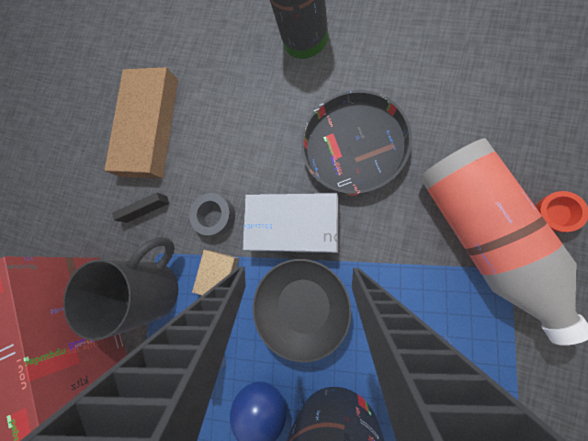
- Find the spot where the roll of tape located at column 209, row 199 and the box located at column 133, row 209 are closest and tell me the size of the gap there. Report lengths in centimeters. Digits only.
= 4.3
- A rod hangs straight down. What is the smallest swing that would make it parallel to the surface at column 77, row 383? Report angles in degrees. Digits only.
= 0
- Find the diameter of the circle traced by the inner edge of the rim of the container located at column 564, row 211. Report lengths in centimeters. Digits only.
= 2.9
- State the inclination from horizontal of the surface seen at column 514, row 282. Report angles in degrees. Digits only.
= 46
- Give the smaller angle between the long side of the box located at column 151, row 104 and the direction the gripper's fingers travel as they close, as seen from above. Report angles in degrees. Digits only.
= 85
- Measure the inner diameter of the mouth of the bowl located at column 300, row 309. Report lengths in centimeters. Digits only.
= 10.0
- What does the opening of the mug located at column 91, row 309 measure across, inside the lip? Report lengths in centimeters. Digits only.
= 7.3
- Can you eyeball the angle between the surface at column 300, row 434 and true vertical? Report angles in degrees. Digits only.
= 1
